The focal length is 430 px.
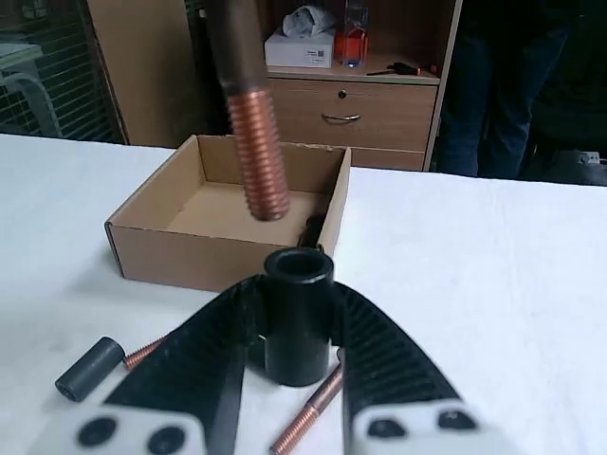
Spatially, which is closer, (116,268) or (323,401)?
(323,401)

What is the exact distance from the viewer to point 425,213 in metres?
0.397

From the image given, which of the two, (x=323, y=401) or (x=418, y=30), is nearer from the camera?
(x=323, y=401)

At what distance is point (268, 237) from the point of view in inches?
14.09

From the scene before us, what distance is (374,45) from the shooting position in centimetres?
145.4

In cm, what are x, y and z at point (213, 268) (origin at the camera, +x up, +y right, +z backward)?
(-2.8, -6.7, -28.9)

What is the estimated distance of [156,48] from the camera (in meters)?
1.233

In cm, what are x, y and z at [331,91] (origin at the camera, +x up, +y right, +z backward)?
(40.0, 5.3, -125.5)

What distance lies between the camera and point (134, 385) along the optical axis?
86mm

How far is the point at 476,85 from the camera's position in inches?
49.49

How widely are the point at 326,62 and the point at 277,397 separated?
1201 millimetres

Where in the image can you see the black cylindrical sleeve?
[299, 327]

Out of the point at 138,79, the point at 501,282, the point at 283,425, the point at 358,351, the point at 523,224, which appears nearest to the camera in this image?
the point at 358,351

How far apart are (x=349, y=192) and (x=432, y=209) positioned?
0.270ft

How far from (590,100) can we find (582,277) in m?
1.725

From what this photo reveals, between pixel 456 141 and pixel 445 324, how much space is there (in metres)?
1.197

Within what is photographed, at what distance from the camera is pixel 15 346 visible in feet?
0.862

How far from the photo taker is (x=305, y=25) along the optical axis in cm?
133.3
